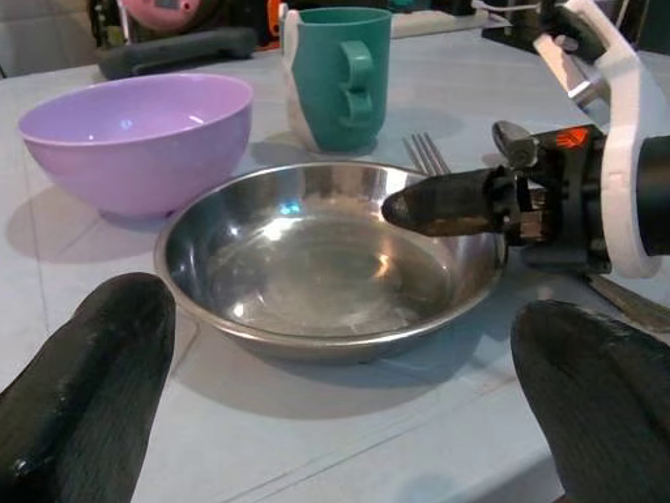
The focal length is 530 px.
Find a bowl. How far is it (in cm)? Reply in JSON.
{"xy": [139, 145], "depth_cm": 27.1}
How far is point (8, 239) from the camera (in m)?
0.327
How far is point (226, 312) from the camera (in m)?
0.249
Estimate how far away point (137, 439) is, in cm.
8.2
